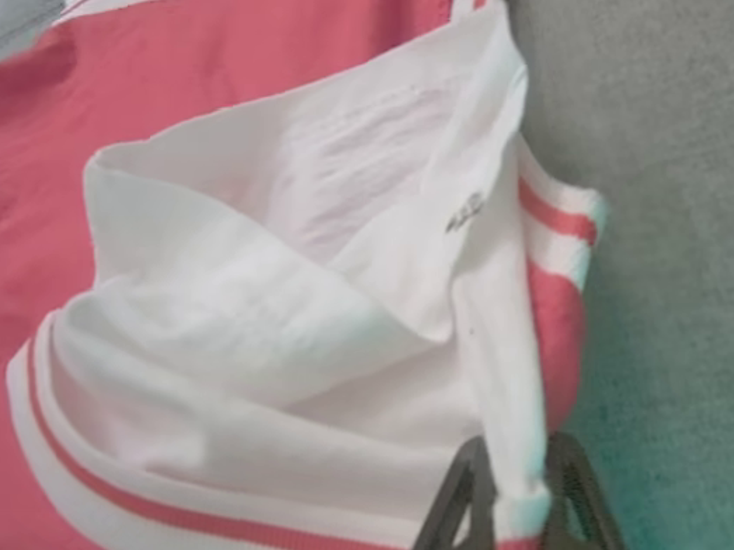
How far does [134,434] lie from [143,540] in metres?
0.019

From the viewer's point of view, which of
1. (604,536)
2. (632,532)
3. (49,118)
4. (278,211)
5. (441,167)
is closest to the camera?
(604,536)

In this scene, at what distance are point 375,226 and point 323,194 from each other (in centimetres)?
2.9

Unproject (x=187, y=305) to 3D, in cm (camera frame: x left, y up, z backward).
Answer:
(3.3, -0.6, -13.8)

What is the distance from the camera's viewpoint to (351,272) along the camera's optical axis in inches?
5.24

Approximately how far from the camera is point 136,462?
124mm

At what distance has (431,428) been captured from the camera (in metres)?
0.110

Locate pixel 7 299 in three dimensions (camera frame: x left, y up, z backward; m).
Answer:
(0.097, -0.008, -0.214)

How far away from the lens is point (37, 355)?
0.475ft

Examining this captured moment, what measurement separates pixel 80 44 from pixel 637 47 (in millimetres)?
205

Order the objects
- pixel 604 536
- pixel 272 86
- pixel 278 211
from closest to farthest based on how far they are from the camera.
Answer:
1. pixel 604 536
2. pixel 278 211
3. pixel 272 86

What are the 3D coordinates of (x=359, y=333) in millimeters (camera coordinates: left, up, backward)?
(1, -10, -117)

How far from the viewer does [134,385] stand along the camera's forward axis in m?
0.127

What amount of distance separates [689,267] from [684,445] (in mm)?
37

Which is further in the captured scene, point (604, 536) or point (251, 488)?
point (251, 488)

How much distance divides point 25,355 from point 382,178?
79 mm

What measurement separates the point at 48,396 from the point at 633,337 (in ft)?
0.357

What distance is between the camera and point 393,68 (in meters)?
0.174

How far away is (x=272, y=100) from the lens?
0.606ft

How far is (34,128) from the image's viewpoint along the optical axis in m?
0.274

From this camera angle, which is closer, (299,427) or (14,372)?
(299,427)

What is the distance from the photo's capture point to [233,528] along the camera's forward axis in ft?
0.373

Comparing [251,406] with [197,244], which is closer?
[251,406]
